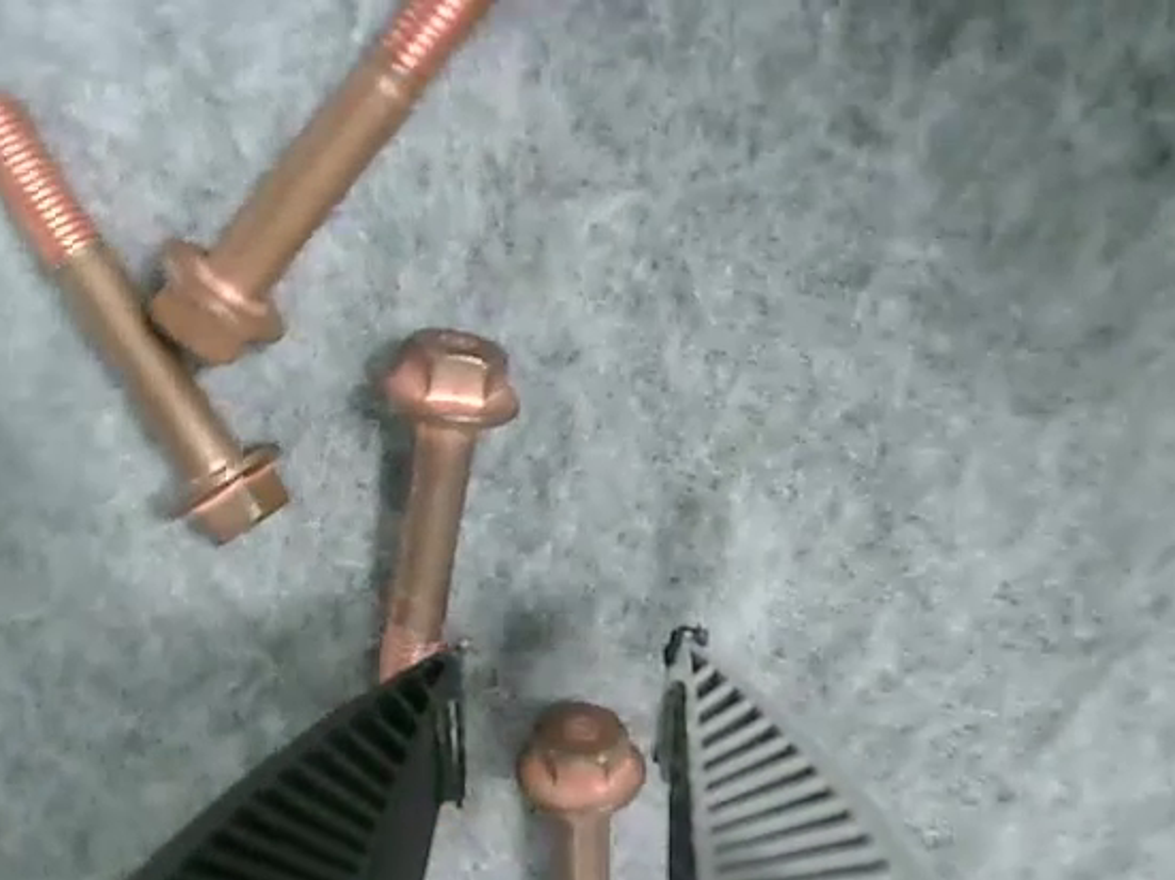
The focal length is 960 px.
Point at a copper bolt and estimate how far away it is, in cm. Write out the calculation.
Pixel: (233, 489)
Opposite edges: (5, 95), (253, 525)
Span in the image = √((253 − 5)² + (525 − 95)²) = 496 px
Physical span ≈ 7.4 cm
Distance = focal length × physical span ÷ span in the image = 960 × 7.4 ÷ 496 = 14.3 cm
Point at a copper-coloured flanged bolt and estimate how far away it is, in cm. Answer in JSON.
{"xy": [581, 761], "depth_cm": 14.9}
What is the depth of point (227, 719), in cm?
17.5
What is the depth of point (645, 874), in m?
0.17
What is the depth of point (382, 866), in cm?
9.6
